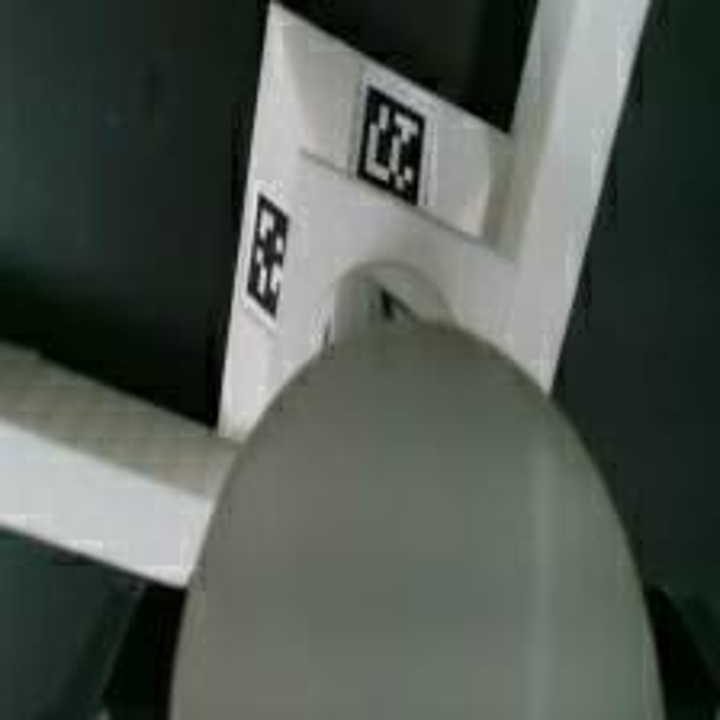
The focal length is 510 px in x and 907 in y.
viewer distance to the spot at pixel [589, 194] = 15.8 centimetres
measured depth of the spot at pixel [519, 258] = 16.1 centimetres
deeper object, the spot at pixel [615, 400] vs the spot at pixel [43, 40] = the spot at pixel [615, 400]
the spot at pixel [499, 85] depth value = 17.9 centimetres
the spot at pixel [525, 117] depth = 17.1 centimetres
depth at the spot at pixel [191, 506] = 16.6 centimetres
